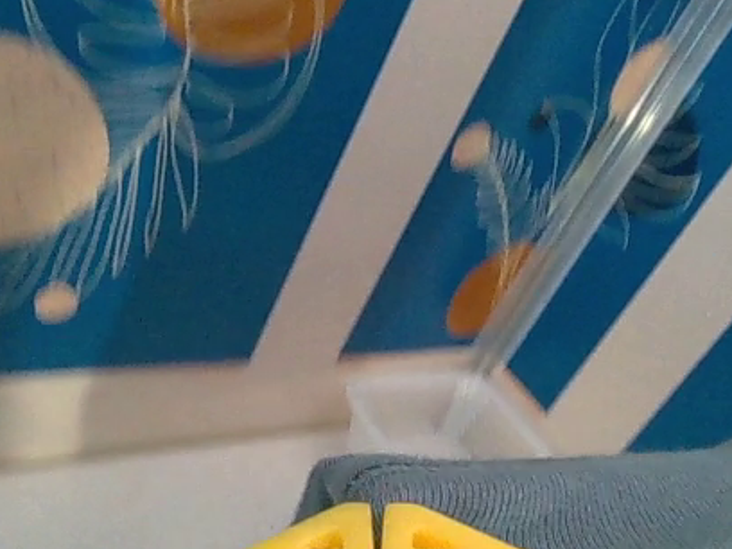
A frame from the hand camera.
**Quick one: depth of the spot at x=162, y=368, in inches? Roughly is fine. Tell me briefly.**
About 29 inches.

**what is distance between the spot at x=167, y=200 and the spot at x=487, y=128
Report lengths in inches. Roughly is fine. Tell me briefly.**
14 inches

**Determine the distance from the spot at x=691, y=266 to the spot at x=162, y=368. Report lengths in inches. Roughly is fine. Tell me briefly.**
24 inches

**Between the spot at x=691, y=266 and the spot at x=198, y=94, which is at greater depth? Answer in a sentence.**
The spot at x=691, y=266 is more distant.

**Distance from the spot at x=112, y=487 to the spot at x=212, y=494, in inches? Roughly is fine. Tell me briefly.**
roughly 4 inches

**How far back from the lens is the spot at x=112, y=487, in inches? Roughly is fine. Answer in a sentence.**
Its depth is about 29 inches.

